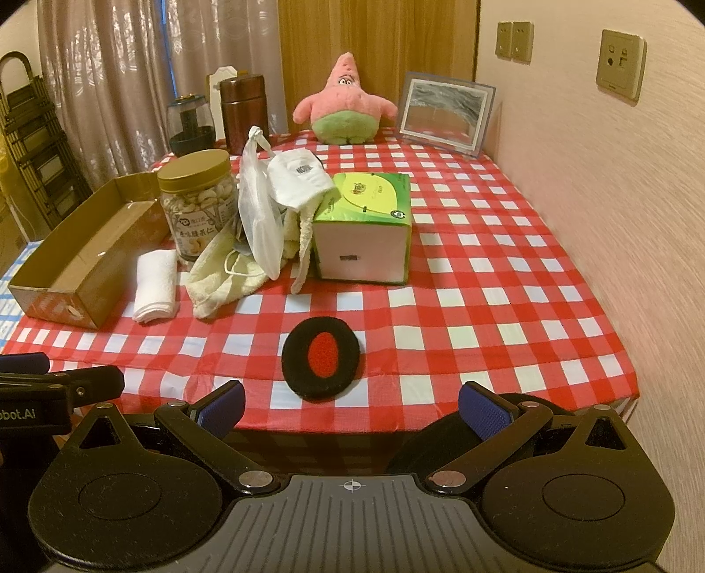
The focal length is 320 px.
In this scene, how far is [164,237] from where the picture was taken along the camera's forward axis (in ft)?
1.494

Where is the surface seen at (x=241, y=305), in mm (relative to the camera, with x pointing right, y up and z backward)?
(-121, -1, -347)

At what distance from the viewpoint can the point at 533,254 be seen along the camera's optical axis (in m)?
0.401

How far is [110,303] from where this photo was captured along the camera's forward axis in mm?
343

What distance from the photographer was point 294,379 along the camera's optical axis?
0.887 feet

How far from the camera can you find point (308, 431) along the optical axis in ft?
0.802

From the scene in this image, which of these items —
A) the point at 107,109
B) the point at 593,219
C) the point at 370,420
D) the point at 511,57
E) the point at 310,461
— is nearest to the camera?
the point at 370,420

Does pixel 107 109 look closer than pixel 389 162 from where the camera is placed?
No

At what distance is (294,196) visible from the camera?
12.19 inches

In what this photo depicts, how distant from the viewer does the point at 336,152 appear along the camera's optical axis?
67.2 centimetres

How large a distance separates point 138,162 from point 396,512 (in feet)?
7.519

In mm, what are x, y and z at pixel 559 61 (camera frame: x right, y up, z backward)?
(320, 375, -327)

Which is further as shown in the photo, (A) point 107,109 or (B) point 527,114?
(A) point 107,109

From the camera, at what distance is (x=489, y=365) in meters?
0.282

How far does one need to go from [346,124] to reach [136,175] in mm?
461

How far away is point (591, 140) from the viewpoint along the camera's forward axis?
0.311 metres

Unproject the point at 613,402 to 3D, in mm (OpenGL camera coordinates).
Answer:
(258, -97, -241)

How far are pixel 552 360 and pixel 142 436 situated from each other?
12.99 inches

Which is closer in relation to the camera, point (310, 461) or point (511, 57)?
point (310, 461)

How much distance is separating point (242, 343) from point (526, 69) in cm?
64.8

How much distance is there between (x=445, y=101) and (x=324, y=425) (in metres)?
0.699

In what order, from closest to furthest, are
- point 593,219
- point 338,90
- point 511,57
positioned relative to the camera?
point 593,219 → point 511,57 → point 338,90

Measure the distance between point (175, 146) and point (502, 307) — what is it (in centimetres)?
81.1
